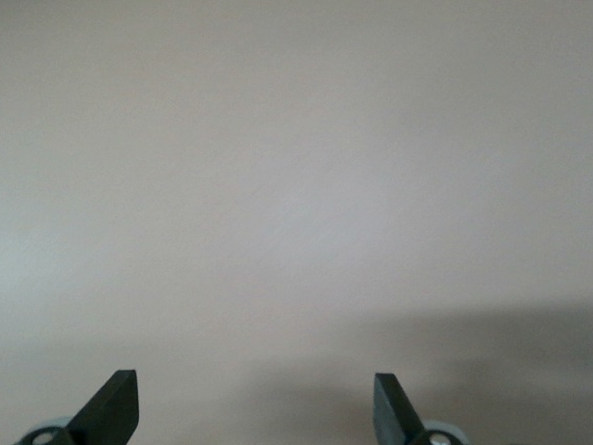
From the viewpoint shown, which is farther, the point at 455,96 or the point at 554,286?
the point at 455,96

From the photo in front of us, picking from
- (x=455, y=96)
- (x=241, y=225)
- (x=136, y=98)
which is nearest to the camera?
(x=455, y=96)

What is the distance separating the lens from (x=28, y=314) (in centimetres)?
30.0

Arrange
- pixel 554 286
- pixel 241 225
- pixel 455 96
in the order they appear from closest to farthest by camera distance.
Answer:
pixel 554 286, pixel 455 96, pixel 241 225

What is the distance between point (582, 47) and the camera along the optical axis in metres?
0.211

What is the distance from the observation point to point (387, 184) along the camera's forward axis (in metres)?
0.232

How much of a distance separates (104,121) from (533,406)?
325 mm

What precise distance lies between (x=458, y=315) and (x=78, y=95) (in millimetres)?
307

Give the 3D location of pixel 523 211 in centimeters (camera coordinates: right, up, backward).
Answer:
(11.8, 0.6, -21.1)

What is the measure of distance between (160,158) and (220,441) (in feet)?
0.628

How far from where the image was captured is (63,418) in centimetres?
27.8

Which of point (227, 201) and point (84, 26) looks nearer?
point (227, 201)

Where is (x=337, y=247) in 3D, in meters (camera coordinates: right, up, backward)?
(0.024, -0.015, -0.237)

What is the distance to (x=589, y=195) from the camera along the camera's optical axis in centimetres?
20.3

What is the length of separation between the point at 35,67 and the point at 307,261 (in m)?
0.274

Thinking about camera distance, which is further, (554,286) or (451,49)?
(451,49)

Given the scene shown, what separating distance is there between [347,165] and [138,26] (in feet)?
0.624

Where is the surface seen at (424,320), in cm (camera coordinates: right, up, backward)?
(7.0, -5.4, -22.0)

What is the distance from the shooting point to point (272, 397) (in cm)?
24.0

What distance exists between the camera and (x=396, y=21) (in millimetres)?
239

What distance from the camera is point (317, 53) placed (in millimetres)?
251

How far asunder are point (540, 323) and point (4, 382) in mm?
374

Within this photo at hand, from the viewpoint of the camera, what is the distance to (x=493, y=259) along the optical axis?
0.699 feet
